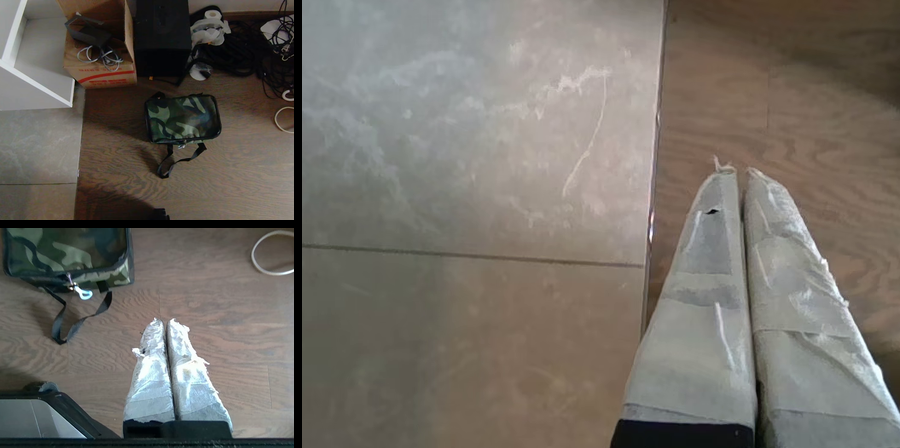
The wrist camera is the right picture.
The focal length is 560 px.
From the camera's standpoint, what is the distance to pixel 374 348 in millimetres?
656

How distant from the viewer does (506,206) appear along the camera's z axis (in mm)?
652

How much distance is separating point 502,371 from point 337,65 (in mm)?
420

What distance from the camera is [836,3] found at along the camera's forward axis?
62.5 centimetres

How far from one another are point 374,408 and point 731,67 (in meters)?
0.562

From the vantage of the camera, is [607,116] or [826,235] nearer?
[826,235]

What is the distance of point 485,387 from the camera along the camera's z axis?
24.67 inches

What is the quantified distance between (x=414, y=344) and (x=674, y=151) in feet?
1.194

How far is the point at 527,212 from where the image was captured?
648 mm

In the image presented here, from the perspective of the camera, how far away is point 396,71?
27.57 inches

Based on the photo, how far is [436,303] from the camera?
649mm

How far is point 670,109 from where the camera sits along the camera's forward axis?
64.2cm

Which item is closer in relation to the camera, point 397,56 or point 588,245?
point 588,245

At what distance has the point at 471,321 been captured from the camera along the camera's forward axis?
63.9 centimetres

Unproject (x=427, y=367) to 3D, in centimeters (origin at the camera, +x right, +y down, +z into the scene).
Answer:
(-18.5, 15.9, 64.2)

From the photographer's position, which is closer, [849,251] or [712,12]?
[849,251]

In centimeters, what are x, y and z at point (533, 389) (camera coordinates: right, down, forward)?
(-6.8, 18.2, 61.7)

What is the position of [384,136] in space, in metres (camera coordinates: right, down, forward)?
(-0.247, -0.103, 0.689)

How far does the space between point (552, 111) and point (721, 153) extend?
0.206 m

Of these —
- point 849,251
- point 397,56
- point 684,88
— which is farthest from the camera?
point 397,56

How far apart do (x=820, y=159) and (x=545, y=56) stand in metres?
0.352

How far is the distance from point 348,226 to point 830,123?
573 millimetres

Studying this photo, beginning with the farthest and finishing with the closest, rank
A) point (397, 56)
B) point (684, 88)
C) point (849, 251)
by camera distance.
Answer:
point (397, 56) > point (684, 88) > point (849, 251)
